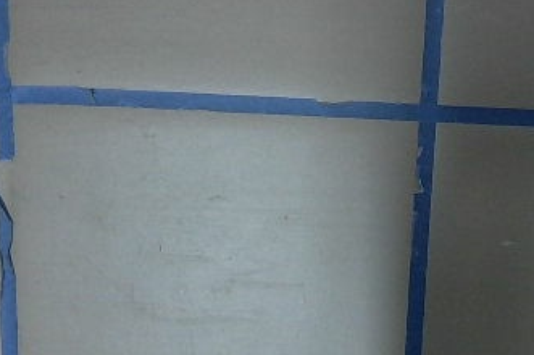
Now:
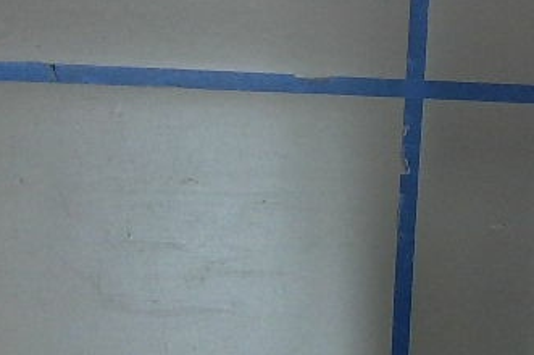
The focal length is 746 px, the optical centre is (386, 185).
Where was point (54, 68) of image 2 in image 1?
[92, 92]
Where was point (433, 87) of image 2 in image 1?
[445, 112]
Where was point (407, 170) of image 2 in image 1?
[420, 189]
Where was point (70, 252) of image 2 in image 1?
[105, 264]
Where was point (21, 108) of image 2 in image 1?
[62, 130]
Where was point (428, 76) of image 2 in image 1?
[441, 101]
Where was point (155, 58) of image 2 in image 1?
[187, 84]
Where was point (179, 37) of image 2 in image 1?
[209, 64]
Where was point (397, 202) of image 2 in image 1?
[411, 219]
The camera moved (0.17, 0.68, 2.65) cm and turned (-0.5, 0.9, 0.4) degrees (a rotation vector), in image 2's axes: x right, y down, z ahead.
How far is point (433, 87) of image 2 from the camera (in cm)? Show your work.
In image 1: (445, 112)
Lens distortion: small
With the camera's turn undone = (445, 112) rotated by (0.5, -0.9, -0.4) degrees = (433, 105)
Parallax in y = 105 − 87 = 18 px
Pixels from centre = 105 − 185 = -80 px
Depth = (focal length × move down − pixels from centre × move ahead) ÷ parallax = (746 × 0.68 − (-80) × 2.65) ÷ 18 = (507.28 − (-212)) ÷ 18 = 719.28 ÷ 18 = 40.0 cm
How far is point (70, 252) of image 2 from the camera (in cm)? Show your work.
In image 1: (105, 264)
Lens distortion: small
With the camera's turn undone = (105, 264) rotated by (0.5, -0.9, -0.4) degrees = (92, 260)
Parallax in x = 92 − 70 = 22 px
Pixels from centre = 92 − 386 = -294 px
Depth = (focal length × move right − pixels from centre × move ahead) ÷ parallax = (746 × 0.17 − (-294) × 2.65) ÷ 22 = (126.82 − (-779.1)) ÷ 22 = 905.92 ÷ 22 = 41.2 cm
